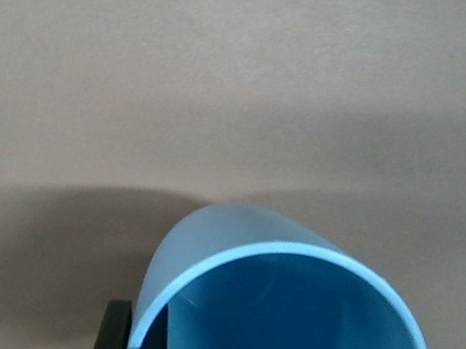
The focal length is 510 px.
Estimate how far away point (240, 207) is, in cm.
21.7
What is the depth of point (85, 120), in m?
0.22
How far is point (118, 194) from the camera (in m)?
0.23
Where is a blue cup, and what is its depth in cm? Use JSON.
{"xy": [259, 294], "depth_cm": 22.4}
